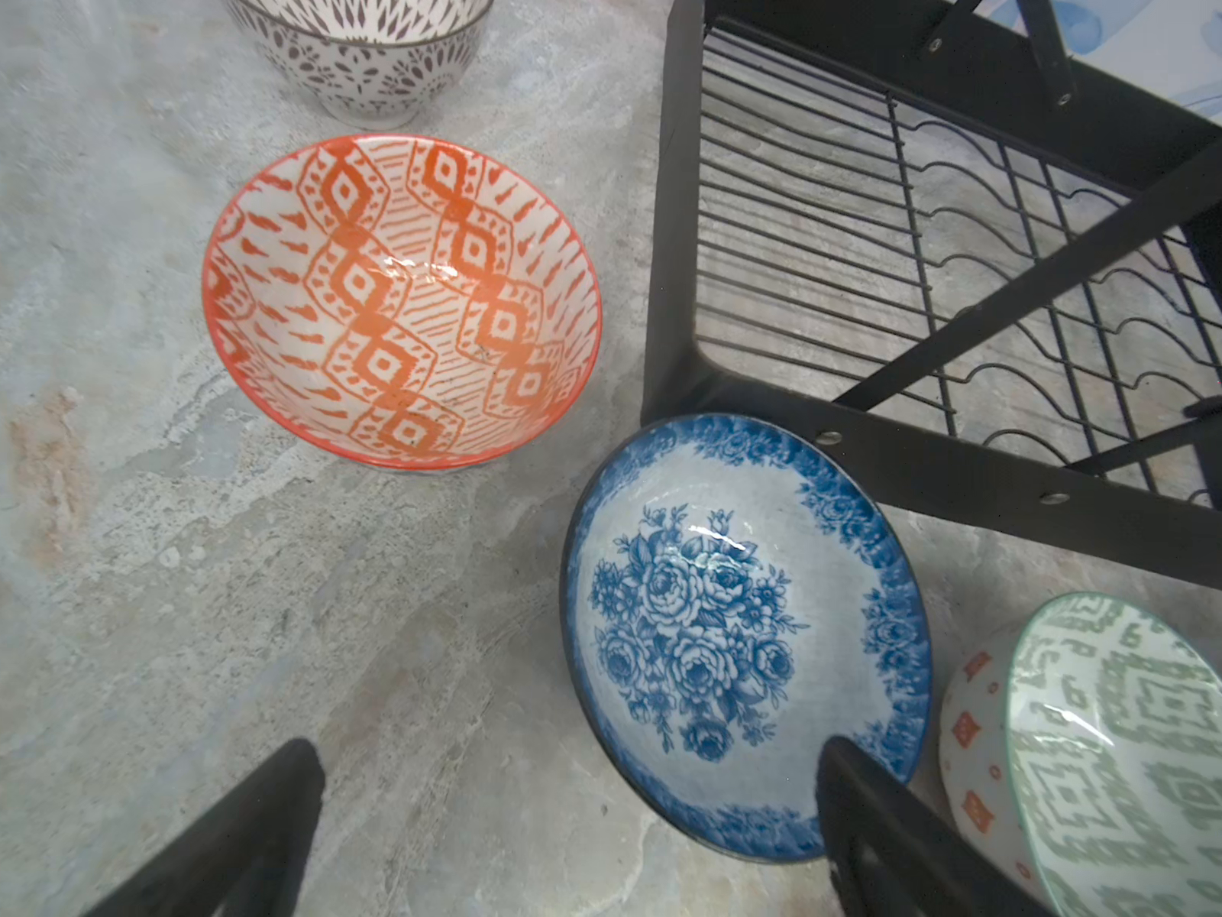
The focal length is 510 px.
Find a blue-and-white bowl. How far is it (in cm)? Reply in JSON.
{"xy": [746, 625], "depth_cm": 19.4}
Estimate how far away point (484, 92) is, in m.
0.277
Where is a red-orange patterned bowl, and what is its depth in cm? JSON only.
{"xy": [405, 297], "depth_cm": 20.6}
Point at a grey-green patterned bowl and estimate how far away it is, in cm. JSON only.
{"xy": [1113, 781], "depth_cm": 20.2}
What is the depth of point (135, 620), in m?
0.159
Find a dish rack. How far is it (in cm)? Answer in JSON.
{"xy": [879, 243], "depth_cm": 31.0}
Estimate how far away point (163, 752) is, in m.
0.149
